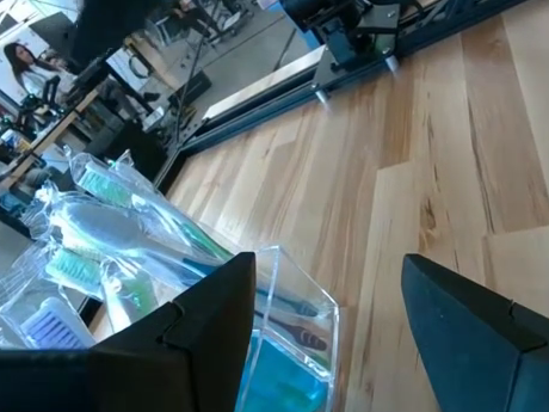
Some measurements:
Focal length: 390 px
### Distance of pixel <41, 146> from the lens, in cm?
That's 311.8 cm.

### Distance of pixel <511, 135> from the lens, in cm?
That's 29.3 cm.

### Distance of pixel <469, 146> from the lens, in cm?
That's 31.5 cm.

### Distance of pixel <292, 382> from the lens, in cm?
That's 22.8 cm.

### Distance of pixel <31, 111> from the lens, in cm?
That's 334.0 cm.

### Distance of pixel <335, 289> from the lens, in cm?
That's 30.5 cm.

